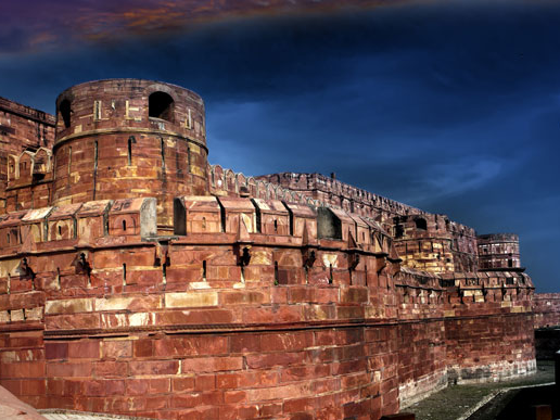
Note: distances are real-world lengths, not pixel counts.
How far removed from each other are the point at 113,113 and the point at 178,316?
6.47 meters

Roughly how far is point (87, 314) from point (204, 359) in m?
2.06

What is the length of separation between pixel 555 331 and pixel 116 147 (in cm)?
3491

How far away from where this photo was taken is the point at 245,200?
1052cm

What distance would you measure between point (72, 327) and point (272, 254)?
354 centimetres

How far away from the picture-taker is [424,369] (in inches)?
895

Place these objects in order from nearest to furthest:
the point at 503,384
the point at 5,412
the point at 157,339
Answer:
the point at 5,412, the point at 157,339, the point at 503,384

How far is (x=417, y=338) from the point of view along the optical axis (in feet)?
71.9

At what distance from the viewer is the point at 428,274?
2558 cm

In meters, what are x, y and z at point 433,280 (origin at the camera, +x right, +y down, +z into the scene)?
(6.37, 2.93, 25.75)

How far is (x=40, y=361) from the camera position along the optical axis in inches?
405

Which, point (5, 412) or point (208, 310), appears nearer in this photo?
point (5, 412)

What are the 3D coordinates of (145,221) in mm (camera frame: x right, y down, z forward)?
(-2210, 197, 10067)

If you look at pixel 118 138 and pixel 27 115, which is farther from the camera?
pixel 27 115

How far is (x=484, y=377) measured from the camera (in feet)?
88.8

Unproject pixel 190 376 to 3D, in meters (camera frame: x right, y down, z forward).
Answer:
(-1.44, 2.68, 9.86)

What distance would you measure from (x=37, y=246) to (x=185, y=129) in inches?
225

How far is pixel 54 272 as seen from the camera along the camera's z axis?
10273 millimetres

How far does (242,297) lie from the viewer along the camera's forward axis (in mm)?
10187

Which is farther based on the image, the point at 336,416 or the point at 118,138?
the point at 118,138

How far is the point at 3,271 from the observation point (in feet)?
35.7

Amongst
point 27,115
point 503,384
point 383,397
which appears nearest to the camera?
point 383,397

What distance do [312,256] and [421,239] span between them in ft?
74.9
